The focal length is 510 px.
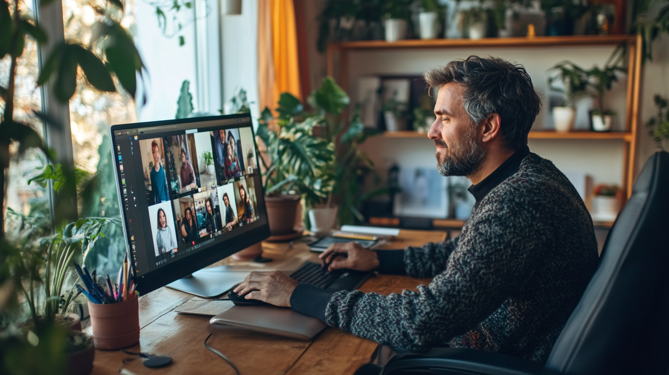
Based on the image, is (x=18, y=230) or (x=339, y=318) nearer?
(x=18, y=230)

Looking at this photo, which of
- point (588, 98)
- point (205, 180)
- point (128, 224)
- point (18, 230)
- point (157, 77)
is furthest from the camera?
point (588, 98)

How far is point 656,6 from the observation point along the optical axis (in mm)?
3004

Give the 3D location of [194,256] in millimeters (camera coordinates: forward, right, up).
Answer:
(1230, -335, -164)

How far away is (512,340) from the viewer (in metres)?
1.10

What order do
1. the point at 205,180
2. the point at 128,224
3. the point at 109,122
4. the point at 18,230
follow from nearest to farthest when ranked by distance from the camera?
1. the point at 18,230
2. the point at 128,224
3. the point at 205,180
4. the point at 109,122

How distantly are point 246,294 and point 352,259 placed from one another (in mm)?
388

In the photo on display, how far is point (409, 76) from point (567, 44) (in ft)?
3.23

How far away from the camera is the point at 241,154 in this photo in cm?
147

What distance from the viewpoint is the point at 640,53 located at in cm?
288

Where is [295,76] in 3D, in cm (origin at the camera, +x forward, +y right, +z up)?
(278, -21, 60)

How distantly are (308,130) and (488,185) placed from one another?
104cm

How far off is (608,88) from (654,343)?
8.16 feet

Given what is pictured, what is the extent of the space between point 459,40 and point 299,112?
4.24 ft

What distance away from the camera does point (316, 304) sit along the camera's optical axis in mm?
1091

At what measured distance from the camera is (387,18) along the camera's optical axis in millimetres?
3219

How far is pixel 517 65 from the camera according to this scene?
132 centimetres

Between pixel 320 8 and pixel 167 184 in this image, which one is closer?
pixel 167 184

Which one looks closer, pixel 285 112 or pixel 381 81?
pixel 285 112

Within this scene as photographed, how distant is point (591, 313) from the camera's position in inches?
34.2

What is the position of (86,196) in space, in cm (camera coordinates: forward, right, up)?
(47, -23, -1)

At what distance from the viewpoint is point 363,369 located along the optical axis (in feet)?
4.07

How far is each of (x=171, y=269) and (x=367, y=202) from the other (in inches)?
94.4
